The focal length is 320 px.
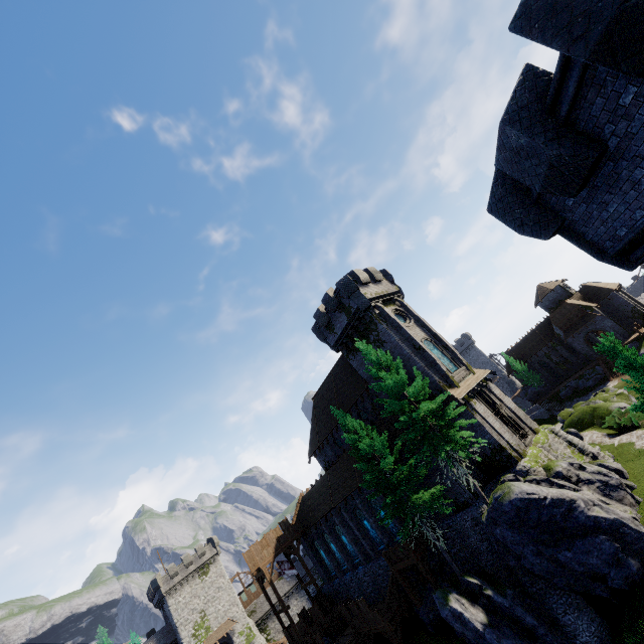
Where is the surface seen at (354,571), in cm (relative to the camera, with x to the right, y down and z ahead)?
(344, 2620, 3388)

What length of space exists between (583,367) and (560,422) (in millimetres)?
19636

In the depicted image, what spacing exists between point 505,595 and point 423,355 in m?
16.0

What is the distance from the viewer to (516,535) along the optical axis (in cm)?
1816

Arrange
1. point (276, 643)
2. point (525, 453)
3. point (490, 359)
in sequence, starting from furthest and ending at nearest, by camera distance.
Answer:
point (490, 359) → point (276, 643) → point (525, 453)

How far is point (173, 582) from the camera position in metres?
54.9

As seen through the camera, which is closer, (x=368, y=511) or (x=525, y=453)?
(x=525, y=453)

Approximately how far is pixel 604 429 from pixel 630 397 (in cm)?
865

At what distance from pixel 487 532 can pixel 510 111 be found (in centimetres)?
2472

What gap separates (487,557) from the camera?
21.8m

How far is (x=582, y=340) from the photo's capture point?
5034 centimetres

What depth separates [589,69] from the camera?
15.5 ft

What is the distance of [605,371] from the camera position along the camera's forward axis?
45.2 m

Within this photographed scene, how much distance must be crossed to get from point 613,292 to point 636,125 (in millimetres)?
59180

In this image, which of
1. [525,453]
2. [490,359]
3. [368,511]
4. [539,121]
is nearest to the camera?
[539,121]

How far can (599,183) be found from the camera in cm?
624

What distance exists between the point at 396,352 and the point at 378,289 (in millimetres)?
6906

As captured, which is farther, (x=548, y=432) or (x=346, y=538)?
(x=346, y=538)

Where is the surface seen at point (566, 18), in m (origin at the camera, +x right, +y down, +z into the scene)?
(3.08, -3.83, 4.07)

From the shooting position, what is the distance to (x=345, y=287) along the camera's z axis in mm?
29484

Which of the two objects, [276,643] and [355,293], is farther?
[276,643]

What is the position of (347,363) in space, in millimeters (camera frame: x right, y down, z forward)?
(2821, 4592, 35406)

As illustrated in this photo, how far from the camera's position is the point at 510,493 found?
60.5 feet
